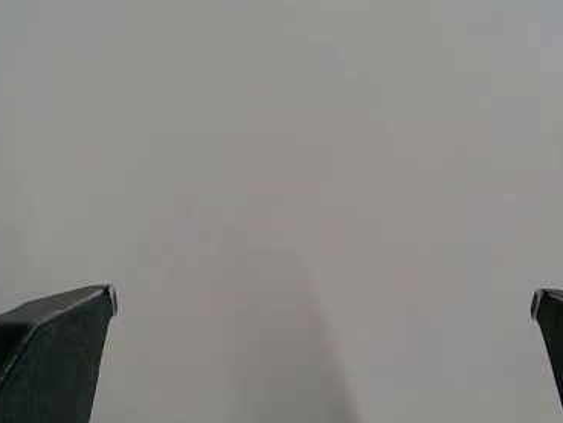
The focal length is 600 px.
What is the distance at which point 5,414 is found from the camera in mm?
62

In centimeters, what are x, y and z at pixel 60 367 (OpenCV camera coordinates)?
(-2.8, 2.0, 7.6)

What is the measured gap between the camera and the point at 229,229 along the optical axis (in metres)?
0.172

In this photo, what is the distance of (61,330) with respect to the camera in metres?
0.077

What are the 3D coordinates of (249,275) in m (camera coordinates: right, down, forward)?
(-0.008, 0.017, 0.161)

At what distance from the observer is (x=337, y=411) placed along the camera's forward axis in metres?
0.139

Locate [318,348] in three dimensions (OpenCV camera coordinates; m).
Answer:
(0.009, 0.035, 0.150)

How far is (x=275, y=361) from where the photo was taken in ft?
0.475

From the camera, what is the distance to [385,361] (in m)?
0.151

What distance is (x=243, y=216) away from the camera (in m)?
0.176

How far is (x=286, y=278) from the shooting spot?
0.164 meters

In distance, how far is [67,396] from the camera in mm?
79
